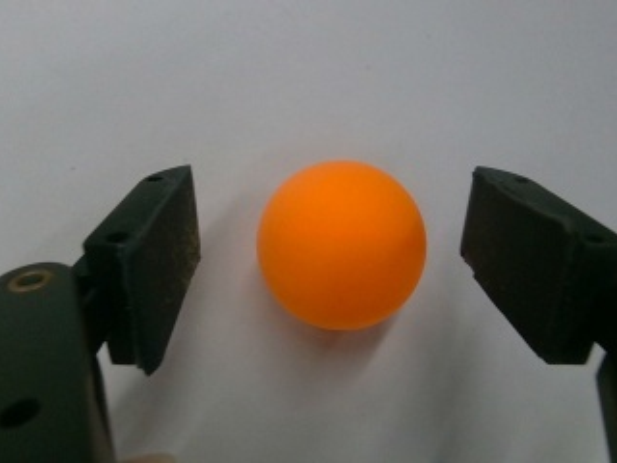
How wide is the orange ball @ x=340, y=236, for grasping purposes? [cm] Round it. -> 4 cm
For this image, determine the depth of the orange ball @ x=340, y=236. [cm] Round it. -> 8 cm
